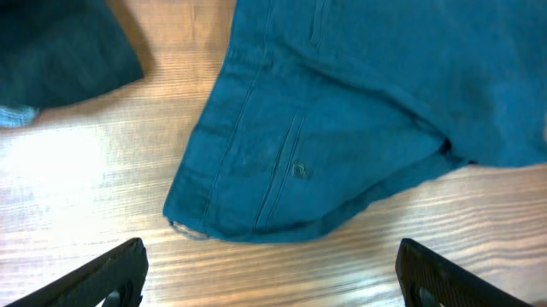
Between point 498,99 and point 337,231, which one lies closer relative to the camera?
point 337,231

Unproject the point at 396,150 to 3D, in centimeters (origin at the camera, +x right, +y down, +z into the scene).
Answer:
(15.8, -0.5, 35.8)

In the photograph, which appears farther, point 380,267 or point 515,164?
point 515,164

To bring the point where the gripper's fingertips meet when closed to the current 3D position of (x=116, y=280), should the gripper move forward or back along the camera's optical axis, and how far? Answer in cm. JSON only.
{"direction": "back", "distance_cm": 1.7}

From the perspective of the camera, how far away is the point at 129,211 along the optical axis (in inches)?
10.86

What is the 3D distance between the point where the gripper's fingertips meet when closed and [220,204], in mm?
211

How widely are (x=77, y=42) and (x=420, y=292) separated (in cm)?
28.6

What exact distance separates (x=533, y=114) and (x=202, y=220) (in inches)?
19.74

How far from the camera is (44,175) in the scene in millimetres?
257

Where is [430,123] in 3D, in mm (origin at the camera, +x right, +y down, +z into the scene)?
(208, -41, 367)

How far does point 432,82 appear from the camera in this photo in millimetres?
371

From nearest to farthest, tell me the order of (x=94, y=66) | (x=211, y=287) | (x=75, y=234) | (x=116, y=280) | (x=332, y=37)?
1. (x=116, y=280)
2. (x=94, y=66)
3. (x=75, y=234)
4. (x=211, y=287)
5. (x=332, y=37)

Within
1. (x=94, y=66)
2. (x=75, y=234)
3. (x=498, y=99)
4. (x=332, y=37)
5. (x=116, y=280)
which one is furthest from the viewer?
(x=498, y=99)

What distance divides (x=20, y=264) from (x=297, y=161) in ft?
0.930

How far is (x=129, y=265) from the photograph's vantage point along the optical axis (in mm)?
84

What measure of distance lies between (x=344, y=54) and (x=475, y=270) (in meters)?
0.357

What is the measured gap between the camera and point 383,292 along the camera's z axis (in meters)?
0.352

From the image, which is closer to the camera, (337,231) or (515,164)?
(337,231)

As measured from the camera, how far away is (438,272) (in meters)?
0.072

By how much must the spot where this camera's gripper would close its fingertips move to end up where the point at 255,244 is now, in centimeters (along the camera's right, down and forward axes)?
(-2.0, 6.7, 21.3)

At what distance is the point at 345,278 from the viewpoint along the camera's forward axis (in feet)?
1.109

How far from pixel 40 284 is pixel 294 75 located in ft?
1.075

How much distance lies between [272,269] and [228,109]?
7.31 inches

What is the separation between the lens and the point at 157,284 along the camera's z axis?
0.282 m

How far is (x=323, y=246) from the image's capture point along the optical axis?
1.085 feet

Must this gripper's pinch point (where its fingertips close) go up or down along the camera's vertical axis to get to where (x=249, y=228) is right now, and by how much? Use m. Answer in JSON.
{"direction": "down", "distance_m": 0.048}

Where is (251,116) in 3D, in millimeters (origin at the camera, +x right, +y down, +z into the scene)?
(-25, -42, 309)
